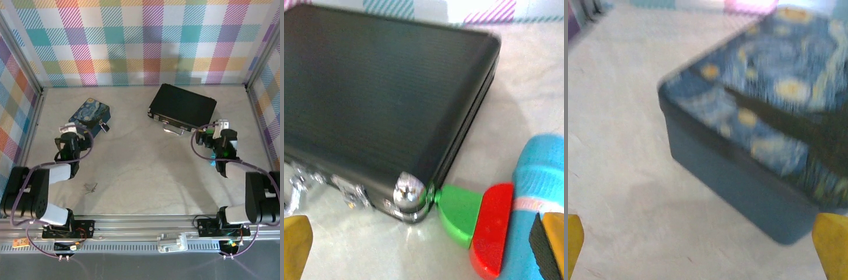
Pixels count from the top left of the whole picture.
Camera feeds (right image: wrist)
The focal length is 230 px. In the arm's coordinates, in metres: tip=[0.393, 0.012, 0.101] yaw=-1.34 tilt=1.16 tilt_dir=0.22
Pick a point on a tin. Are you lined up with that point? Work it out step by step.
Tin: pixel (774, 117)
Spot straight below the gripper: (695, 269)
Offset right in the picture ~ 0.046 m
Offset up in the picture ~ 0.063 m
Picture right, in the arm's axes = (cos(yaw), sin(yaw)) = (cos(-1.34), sin(-1.34)) = (0.229, -0.973)
Picture up, in the arm's axes = (-sin(yaw), cos(yaw)) = (0.973, 0.229)
Move = offset right * picture right + offset up * picture up = 0.046 * (0.229, -0.973) + 0.063 * (0.973, 0.229) = (0.072, -0.030) m
New position = tip + move = (0.393, 0.012) + (0.072, -0.030) = (0.465, -0.018) m
Distance to move = sqrt(0.072**2 + (-0.030)**2) = 0.078 m
Lined up (within 0.02 m)? 0.078 >= 0.02, so no
